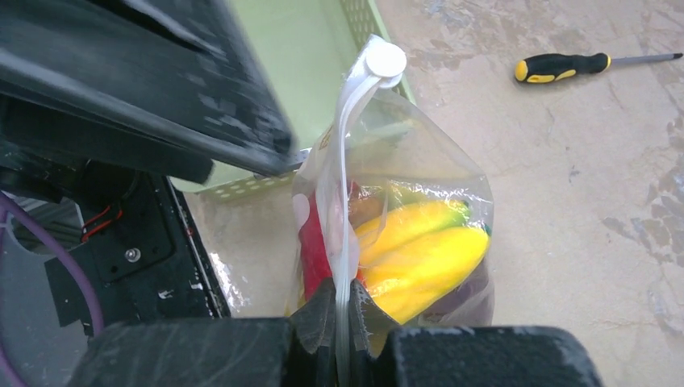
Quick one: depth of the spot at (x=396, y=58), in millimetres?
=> 137mm
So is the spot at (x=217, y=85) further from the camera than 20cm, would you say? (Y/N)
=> N
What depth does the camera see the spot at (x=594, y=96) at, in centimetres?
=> 38.8cm
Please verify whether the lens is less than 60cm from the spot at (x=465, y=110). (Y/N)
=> Y
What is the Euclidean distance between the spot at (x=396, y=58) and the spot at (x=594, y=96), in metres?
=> 0.363m
